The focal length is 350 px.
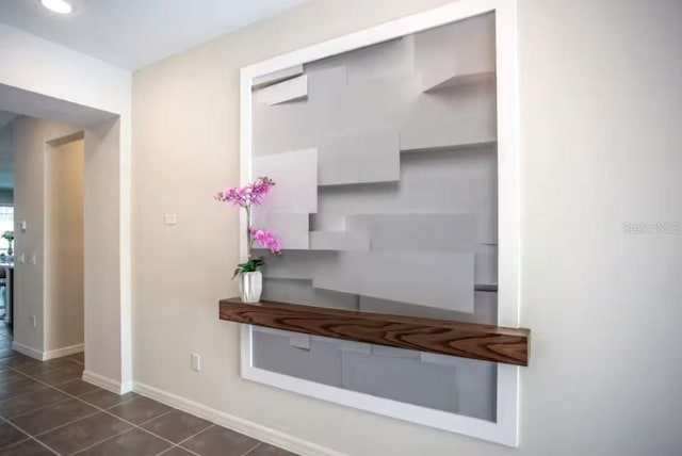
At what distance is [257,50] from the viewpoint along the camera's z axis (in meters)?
2.27

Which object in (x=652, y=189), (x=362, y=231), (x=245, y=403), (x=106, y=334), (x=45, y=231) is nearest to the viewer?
(x=652, y=189)

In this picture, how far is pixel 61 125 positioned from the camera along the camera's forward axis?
3.53 meters

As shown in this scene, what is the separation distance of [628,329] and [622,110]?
840 millimetres

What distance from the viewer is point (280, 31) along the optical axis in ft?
7.13

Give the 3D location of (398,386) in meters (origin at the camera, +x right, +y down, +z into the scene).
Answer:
(0.29, 0.80, 1.78)

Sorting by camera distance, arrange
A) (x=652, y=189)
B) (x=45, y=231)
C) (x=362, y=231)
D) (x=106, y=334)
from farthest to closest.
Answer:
(x=45, y=231) > (x=106, y=334) > (x=362, y=231) > (x=652, y=189)

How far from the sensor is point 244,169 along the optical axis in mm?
2240

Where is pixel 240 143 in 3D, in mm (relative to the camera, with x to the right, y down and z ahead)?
(-650, -547, 2275)

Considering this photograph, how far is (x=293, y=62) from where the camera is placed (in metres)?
2.07

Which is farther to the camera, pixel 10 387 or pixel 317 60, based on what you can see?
pixel 10 387

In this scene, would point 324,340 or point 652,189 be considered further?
point 324,340

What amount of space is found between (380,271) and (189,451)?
1.60m

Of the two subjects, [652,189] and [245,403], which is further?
[245,403]

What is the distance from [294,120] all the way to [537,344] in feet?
5.55

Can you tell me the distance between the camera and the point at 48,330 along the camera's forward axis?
3.77 m

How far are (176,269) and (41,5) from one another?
5.85ft

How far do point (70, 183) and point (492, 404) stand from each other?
4539mm

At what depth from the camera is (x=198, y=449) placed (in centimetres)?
213

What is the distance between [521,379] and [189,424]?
84.1 inches

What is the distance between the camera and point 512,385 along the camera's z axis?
1505 mm

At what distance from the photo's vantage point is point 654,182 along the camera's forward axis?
131 centimetres

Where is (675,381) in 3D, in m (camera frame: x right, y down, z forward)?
(1.22, 0.56, 1.28)
